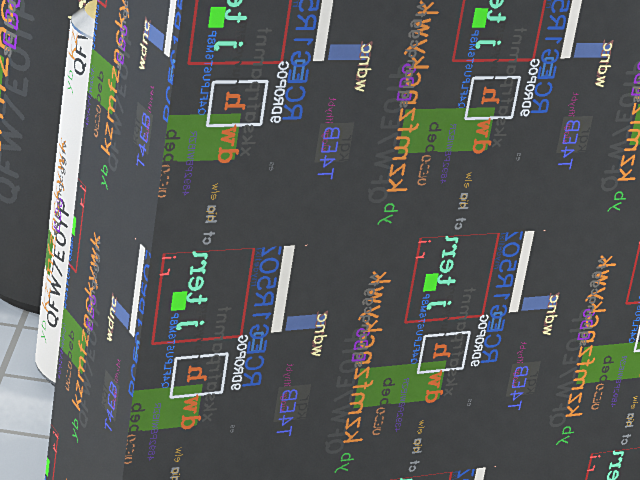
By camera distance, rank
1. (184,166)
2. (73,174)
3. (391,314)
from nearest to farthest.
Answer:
1. (184,166)
2. (391,314)
3. (73,174)

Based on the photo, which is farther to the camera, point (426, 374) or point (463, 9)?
point (426, 374)

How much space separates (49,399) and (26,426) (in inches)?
0.86

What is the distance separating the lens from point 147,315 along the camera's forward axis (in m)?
0.523

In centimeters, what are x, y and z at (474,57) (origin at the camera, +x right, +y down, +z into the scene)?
(4.2, -5.0, 53.8)

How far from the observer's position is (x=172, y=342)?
0.530m

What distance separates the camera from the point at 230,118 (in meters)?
0.510

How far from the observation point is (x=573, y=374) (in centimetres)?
60.5

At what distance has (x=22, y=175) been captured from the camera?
0.713m

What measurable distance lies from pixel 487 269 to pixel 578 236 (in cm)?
3.2

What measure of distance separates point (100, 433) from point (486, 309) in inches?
4.68

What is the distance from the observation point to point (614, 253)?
592 millimetres

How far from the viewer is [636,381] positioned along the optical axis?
0.619m

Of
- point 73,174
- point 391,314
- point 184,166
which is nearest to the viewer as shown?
point 184,166

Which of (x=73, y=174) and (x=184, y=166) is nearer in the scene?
(x=184, y=166)

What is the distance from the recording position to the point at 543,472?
0.616m

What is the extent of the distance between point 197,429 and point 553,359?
0.390 ft

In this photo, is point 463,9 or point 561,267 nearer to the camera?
point 463,9

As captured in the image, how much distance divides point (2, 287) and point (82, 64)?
0.129 meters

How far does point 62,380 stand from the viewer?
0.577 m

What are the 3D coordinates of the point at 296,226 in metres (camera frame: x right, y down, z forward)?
(-0.006, -0.004, 0.534)

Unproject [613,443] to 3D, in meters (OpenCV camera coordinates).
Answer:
(0.094, 0.065, 0.625)

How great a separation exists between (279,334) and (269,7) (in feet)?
0.317
